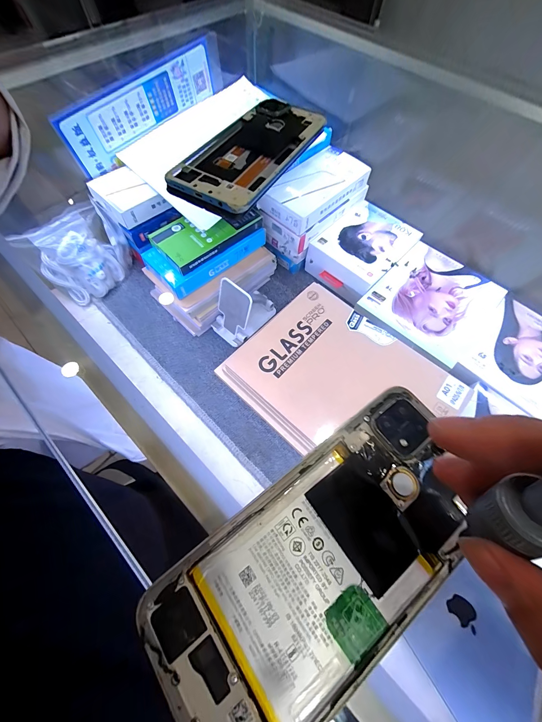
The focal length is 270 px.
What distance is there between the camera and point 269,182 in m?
0.222

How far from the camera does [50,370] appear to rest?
0.231 meters

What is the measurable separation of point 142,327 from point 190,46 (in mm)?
465

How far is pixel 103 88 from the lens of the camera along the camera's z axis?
37.6 cm

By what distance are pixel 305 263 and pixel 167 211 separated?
10.28 inches

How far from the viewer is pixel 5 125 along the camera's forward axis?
0.163 metres

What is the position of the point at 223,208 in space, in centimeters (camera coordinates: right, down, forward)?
(-3.6, -11.7, 20.8)

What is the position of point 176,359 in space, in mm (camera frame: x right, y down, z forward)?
(-160, -3, 462)

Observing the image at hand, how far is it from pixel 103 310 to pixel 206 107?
1.402ft

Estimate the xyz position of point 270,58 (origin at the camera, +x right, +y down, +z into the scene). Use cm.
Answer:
(0.0, -60.9, 54.6)

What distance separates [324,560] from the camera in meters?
0.117

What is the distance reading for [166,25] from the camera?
38.5 cm

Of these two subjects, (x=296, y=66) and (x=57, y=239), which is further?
(x=296, y=66)

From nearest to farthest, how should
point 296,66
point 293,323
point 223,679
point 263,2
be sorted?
1. point 223,679
2. point 293,323
3. point 263,2
4. point 296,66

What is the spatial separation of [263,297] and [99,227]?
328mm

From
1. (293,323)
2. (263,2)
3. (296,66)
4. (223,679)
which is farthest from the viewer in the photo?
(296,66)

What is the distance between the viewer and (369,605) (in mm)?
111

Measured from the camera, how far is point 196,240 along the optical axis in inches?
17.01

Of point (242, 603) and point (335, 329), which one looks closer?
point (242, 603)

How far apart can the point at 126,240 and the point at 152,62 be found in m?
0.262

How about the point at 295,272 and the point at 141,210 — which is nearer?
the point at 141,210

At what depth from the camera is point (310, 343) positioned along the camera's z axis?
396 mm

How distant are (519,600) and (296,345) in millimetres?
337
